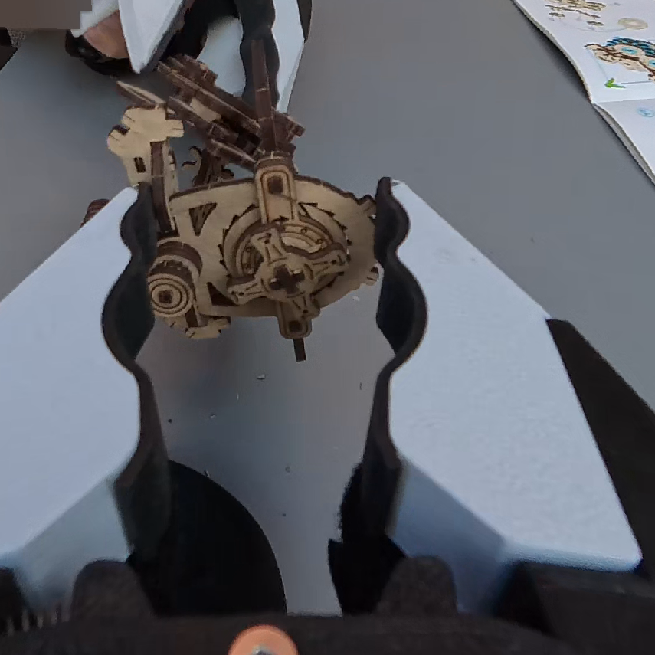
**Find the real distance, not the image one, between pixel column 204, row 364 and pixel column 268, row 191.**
0.096 m

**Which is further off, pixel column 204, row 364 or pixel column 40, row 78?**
Pixel column 40, row 78

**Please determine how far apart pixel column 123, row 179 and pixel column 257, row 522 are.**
0.160 m

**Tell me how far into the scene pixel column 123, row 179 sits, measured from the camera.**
0.261 m

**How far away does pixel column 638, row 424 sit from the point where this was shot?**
0.082 m

